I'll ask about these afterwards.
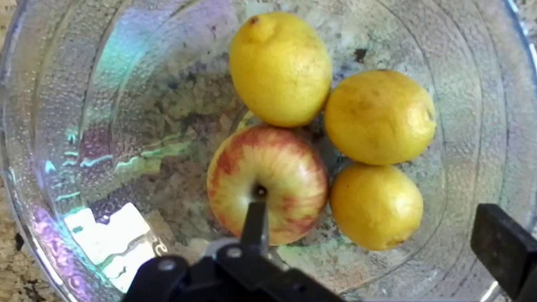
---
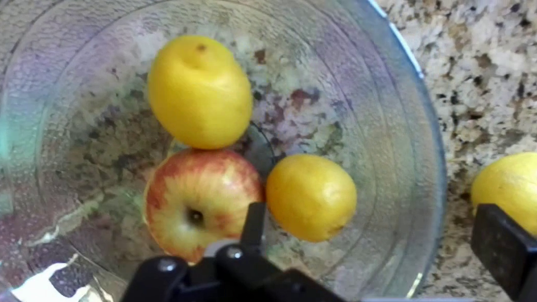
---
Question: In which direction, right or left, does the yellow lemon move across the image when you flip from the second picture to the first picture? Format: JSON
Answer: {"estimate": "right"}

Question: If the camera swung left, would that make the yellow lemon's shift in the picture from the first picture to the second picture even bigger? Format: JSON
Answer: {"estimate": "no"}

